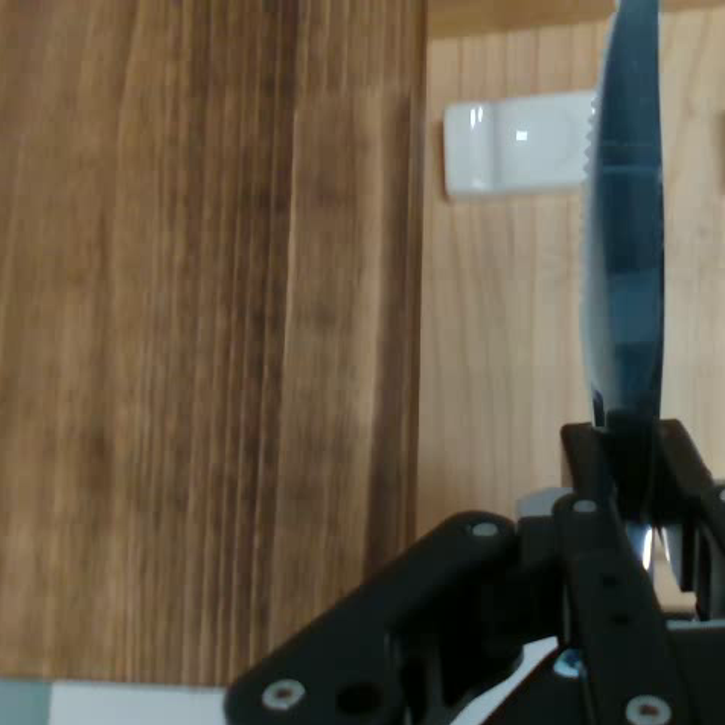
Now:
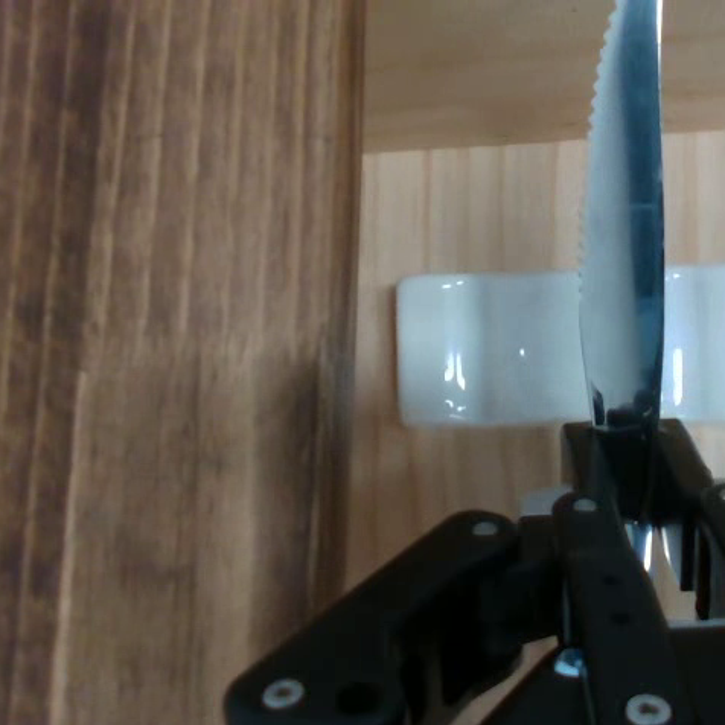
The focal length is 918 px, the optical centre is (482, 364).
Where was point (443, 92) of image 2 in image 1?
out of view
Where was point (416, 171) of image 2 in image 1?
[454, 50]
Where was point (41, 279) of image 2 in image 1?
[273, 70]
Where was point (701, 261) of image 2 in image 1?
hidden
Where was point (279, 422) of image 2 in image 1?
[392, 127]
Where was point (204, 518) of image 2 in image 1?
[358, 173]
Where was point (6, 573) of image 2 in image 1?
[263, 205]
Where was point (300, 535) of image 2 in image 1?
[404, 177]
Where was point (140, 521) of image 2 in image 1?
[328, 176]
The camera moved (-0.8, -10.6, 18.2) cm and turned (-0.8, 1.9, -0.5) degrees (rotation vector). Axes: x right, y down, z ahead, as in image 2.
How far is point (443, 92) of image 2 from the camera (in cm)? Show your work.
Match in image 1: out of view, so can't triangulate
Depth by eye ≈ 24.9 cm
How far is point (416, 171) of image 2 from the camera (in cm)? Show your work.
Match in image 1: (454, 50)
Lens distortion: small
With the camera's turn undone = (454, 50) rotated by (0.8, -1.9, 0.5) degrees = (426, 35)
Disparity in y = 35 − 171 = -136 px
Pixels from centre = 35 − 364 = -329 px
Depth = (focal length × move down − pixels from centre × move ahead) / disparity = (918 × (-10.6) − (-329) × 18.2) / (-136) = (-9730.8 − (-5987.8)) / (-136) = -3743 / (-136) = 27.5 cm
